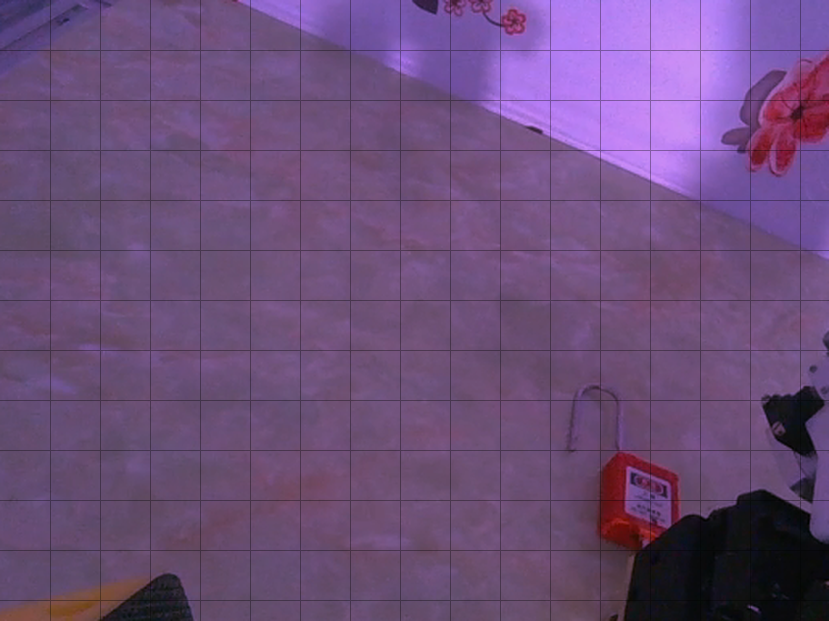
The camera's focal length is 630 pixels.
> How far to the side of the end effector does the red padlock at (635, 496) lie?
Right 7.3 cm.
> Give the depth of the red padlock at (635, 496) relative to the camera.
33.3 cm.
